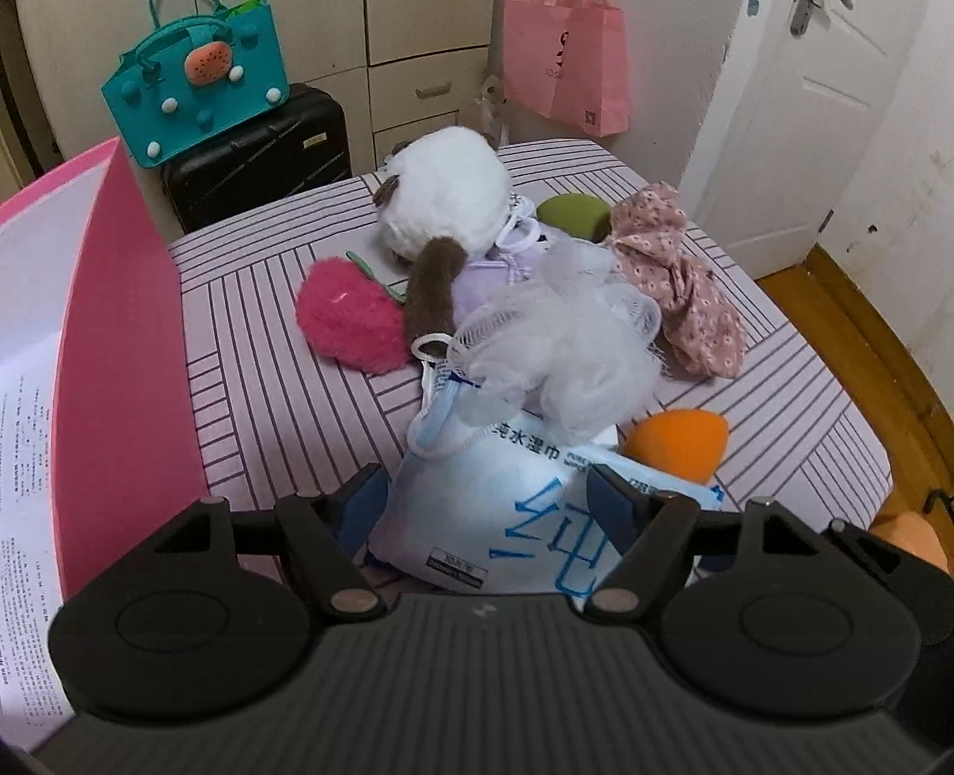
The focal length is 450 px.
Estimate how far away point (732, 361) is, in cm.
20.0
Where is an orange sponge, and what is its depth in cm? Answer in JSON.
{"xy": [680, 445], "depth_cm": 17.2}
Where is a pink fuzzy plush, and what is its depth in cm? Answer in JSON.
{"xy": [349, 318], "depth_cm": 18.4}
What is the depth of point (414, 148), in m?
0.214
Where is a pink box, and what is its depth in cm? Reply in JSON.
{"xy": [120, 328], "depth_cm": 13.0}
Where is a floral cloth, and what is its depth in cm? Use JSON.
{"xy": [685, 293], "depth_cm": 20.1}
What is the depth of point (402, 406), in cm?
20.7
